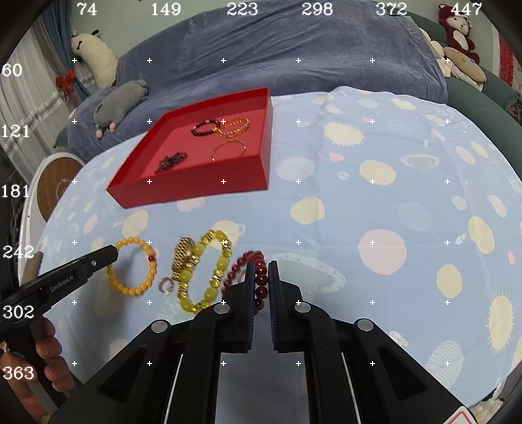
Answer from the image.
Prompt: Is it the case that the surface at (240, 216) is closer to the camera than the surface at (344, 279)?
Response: Nope

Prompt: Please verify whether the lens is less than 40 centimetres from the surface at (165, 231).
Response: Yep

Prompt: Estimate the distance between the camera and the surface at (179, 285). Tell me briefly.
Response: Looks like 17.6 centimetres.

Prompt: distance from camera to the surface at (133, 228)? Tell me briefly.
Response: 24.0 centimetres from the camera.

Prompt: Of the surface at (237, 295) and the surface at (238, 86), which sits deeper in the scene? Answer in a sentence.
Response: That would be the surface at (238, 86).

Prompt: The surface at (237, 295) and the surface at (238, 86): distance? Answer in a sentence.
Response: They're about 89.2 centimetres apart.

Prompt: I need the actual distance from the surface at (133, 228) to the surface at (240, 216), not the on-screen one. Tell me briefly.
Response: Estimated: 15.9 centimetres.

